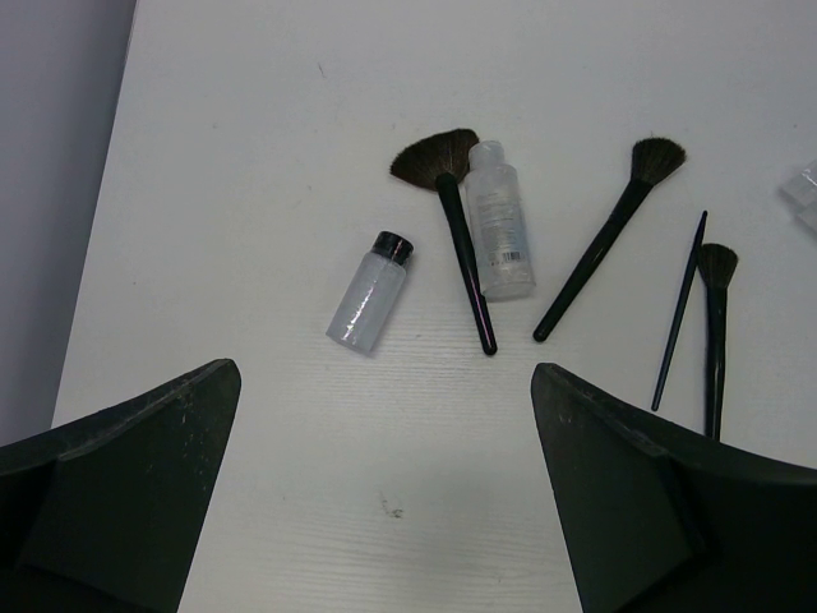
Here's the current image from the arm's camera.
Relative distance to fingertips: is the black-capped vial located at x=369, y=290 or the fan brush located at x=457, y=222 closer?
The black-capped vial is the nearer one.
